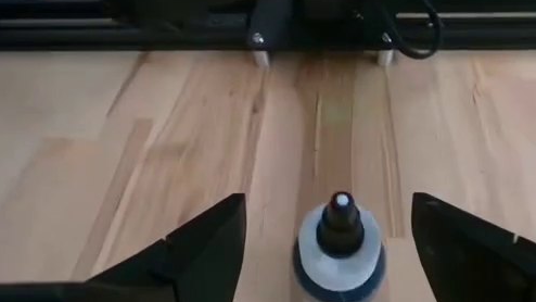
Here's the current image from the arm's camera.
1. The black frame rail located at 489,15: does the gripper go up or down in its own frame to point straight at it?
Up.
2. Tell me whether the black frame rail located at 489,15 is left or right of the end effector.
Right.
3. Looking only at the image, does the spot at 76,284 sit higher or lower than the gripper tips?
Lower.
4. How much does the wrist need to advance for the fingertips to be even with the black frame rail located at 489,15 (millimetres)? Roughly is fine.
~251 mm.
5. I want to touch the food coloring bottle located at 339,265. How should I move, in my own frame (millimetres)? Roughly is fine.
2 mm right, 18 mm down, 5 mm back.
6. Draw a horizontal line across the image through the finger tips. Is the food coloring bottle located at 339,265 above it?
No.
